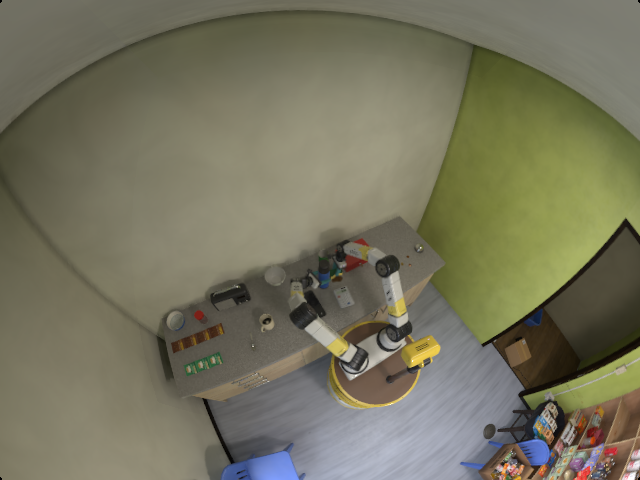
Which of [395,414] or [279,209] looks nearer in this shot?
[279,209]

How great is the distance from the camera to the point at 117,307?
116.7 centimetres

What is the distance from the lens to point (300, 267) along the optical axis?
177.5 centimetres

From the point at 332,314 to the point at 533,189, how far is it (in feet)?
5.58

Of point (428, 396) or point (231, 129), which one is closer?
point (231, 129)

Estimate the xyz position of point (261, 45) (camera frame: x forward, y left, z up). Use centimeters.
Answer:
(70.2, 22.9, 76.1)

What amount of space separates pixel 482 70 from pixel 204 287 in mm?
2538

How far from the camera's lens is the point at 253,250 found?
59.48 inches

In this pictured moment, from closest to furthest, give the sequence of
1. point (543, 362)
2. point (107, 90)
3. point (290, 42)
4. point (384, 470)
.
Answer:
point (107, 90) → point (290, 42) → point (384, 470) → point (543, 362)

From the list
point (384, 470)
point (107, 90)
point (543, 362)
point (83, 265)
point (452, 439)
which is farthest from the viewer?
point (543, 362)

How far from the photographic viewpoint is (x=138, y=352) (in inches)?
46.49

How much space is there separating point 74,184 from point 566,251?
9.379ft

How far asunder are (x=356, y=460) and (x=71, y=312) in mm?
2374

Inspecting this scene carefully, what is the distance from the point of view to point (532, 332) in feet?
6.92

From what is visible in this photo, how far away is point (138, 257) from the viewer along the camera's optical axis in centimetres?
105.7

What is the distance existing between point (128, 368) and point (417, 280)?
81.96 inches

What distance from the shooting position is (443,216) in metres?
2.17

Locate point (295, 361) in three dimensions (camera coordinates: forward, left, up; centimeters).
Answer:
(171.0, 19.2, -95.2)

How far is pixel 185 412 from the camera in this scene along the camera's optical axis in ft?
4.33

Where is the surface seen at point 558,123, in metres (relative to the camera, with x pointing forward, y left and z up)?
(0.833, -1.494, 0.730)

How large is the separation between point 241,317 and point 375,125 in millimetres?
1491

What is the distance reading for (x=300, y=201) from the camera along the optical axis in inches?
56.08
